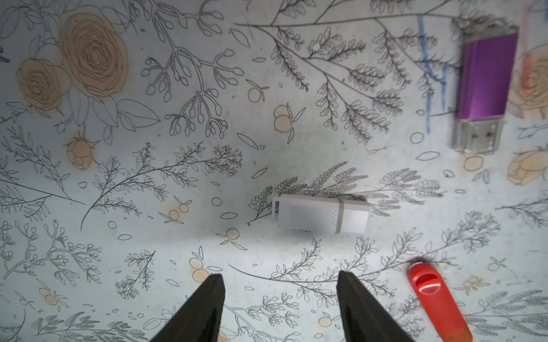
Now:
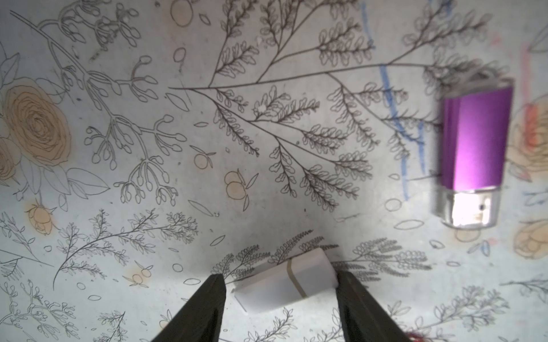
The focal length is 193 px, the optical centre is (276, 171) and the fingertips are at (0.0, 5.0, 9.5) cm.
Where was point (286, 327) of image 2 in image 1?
[313, 258]
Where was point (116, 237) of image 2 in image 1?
[159, 171]
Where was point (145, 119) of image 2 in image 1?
[207, 52]
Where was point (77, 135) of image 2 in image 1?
[135, 66]
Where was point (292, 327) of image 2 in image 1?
[318, 258]
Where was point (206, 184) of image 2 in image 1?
[256, 117]
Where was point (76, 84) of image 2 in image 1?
[142, 15]
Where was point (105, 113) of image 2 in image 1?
[167, 45]
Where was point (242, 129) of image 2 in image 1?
[296, 66]
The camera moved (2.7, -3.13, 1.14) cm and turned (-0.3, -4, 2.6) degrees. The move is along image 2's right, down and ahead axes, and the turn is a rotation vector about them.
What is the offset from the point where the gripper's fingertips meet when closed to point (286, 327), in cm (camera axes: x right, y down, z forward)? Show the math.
Match in image 1: (313, 258)
Lens distortion: small
Corrected for the turn = (313, 258) rotated by (0.3, 4, -2.6) degrees = (331, 256)
Parallax in y = 256 − 327 = -71 px
Pixels from centre = 256 − 171 = 85 px
Depth = (focal length × move down − pixels from centre × move ahead) / parallax = (193 × (-3.13) − 85 × 1.14) / (-71) = (-604.09 − 96.9) / (-71) = -700.99 / (-71) = 9.9 cm
Right of the camera ≈ 0.5 cm
Down from the camera ≈ 7.5 cm
From the fingertips = (right, down, depth) − fingertips = (0.5, 7.5, 9.9) − (0.0, 5.0, 9.5) = (0.5, 2.5, 0.4) cm
Between the fingers? no
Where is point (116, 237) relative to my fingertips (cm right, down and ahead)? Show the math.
Match in image 1: (159, 171)
Lens distortion: small
Corrected for the turn = (159, 171) rotated by (0.3, 4, -2.6) degrees = (177, 175)
Parallax in y = 175 − 237 = -62 px
Pixels from centre = 175 − 171 = 4 px
Depth = (focal length × move down − pixels from centre × move ahead) / parallax = (193 × (-3.13) − 4 × 1.14) / (-62) = (-604.09 − 4.56) / (-62) = -608.65 / (-62) = 9.8 cm
Right of the camera ≈ -8.2 cm
Down from the camera ≈ 3.2 cm
From the fingertips = (right, down, depth) − fingertips = (-8.2, 3.2, 9.8) − (0.0, 5.0, 9.5) = (-8.2, -1.8, 0.3) cm
Between the fingers? no
